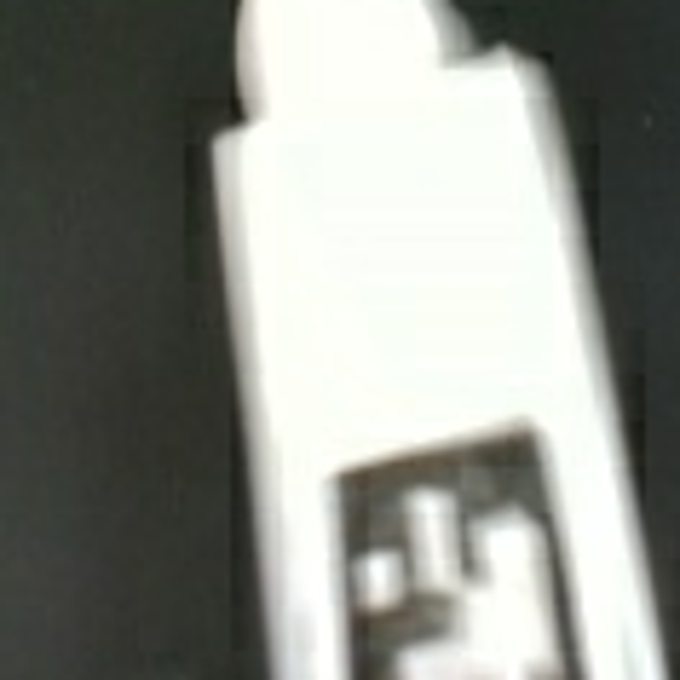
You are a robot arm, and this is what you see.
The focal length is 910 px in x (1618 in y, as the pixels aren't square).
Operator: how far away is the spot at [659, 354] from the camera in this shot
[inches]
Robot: 4.5 inches.
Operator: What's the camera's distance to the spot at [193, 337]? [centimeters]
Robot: 11.9 centimeters.
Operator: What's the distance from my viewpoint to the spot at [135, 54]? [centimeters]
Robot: 13.3 centimeters.
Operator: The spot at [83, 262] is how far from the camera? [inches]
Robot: 4.8 inches.
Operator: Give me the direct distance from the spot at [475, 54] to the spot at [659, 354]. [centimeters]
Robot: 3.7 centimeters.
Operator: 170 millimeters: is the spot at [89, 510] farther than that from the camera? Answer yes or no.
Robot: No.
